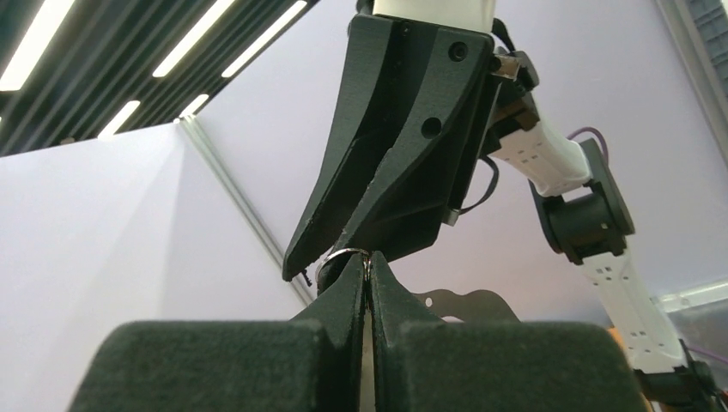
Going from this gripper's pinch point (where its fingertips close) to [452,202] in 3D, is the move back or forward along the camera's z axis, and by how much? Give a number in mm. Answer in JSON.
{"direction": "forward", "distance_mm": 43}

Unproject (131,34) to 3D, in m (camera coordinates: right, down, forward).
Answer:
(-1.604, -1.176, 2.460)

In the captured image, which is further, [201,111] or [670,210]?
[201,111]

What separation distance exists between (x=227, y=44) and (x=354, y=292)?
3.753 metres

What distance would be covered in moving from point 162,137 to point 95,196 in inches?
9.51

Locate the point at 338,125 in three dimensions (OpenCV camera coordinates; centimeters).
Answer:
(-1.4, -3.7, 16.1)

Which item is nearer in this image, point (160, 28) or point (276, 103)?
point (276, 103)

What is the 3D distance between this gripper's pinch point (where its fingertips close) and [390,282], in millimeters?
41

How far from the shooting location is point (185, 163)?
957mm

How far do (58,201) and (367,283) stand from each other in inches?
32.44

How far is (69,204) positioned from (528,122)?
0.812 metres

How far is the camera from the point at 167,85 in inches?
130.53

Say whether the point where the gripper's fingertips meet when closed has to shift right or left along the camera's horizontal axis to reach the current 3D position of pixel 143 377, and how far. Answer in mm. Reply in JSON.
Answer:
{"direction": "left", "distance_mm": 19}

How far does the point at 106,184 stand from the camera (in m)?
0.774

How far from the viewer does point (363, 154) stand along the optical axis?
0.164 meters

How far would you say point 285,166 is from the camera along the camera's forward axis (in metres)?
0.969

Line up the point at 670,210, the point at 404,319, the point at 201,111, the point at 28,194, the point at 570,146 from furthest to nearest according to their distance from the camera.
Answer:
the point at 201,111 → the point at 670,210 → the point at 28,194 → the point at 570,146 → the point at 404,319

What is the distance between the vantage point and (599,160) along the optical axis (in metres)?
0.443

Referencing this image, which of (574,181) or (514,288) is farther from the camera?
(514,288)

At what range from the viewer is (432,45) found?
0.158 m

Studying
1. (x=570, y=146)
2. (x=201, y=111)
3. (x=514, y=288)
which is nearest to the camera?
(x=570, y=146)

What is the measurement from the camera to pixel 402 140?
5.96 inches

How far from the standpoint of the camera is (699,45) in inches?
24.05

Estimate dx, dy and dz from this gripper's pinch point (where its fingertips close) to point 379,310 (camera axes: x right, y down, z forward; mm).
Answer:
(3, 5, -62)

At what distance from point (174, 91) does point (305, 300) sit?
3.197 meters

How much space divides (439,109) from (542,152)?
259 millimetres

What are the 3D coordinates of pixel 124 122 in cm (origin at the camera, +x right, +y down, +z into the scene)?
(-227.8, -80.8, 339.0)
